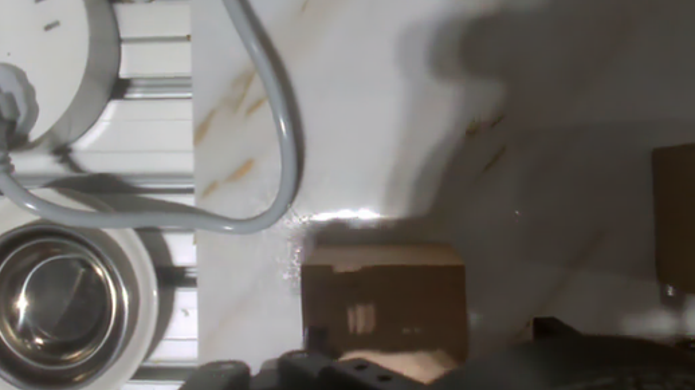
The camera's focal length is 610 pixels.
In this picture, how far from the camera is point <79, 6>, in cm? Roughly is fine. It's roughly 25 cm from the lens.
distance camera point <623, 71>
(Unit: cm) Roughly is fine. 27 cm.
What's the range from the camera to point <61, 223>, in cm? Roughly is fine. Approximately 25 cm.
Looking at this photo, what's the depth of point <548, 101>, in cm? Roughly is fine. Around 27 cm.
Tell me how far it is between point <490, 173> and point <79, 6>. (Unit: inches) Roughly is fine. 8 in or so.
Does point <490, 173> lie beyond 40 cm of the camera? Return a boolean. false
